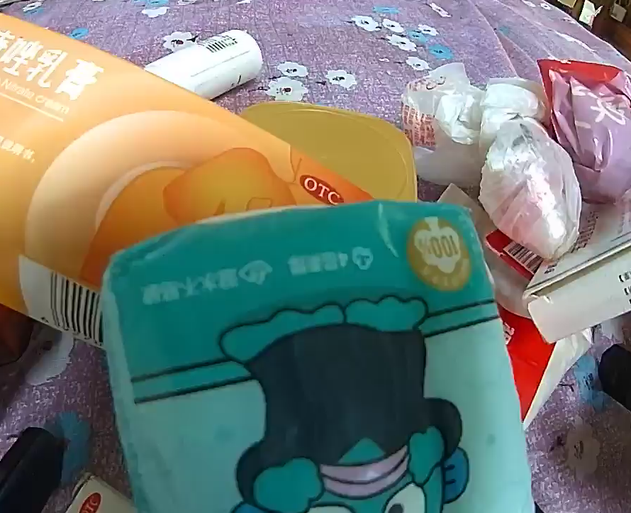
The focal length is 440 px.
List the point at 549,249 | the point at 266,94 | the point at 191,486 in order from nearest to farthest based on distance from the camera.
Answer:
1. the point at 191,486
2. the point at 549,249
3. the point at 266,94

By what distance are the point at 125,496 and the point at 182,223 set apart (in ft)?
0.248

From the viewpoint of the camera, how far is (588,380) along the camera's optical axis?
0.135 metres

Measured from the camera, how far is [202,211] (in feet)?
0.246

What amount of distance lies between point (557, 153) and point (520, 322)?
4.8cm

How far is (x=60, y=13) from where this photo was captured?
0.306m

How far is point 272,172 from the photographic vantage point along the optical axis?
8.4cm

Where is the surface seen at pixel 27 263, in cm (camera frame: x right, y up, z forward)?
(-4.6, 0.0, 5.9)

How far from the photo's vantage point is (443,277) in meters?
0.058

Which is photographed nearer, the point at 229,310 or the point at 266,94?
the point at 229,310

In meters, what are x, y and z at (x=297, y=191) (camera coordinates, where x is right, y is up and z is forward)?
(-0.003, 0.013, 0.086)

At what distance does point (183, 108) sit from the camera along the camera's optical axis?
0.262ft

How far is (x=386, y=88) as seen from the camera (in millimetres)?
243

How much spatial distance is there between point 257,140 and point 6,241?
51mm

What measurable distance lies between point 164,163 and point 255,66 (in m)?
0.159

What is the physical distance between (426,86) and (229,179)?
92mm

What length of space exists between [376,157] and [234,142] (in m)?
0.072

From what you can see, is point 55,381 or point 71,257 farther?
point 55,381

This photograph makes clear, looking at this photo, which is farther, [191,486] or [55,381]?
[55,381]

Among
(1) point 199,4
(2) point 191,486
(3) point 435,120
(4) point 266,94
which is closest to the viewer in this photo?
(2) point 191,486

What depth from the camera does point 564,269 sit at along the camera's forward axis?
0.095 meters

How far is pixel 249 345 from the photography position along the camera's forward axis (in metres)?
0.047

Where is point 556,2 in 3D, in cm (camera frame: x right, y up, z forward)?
(169.4, 173.5, 225.2)
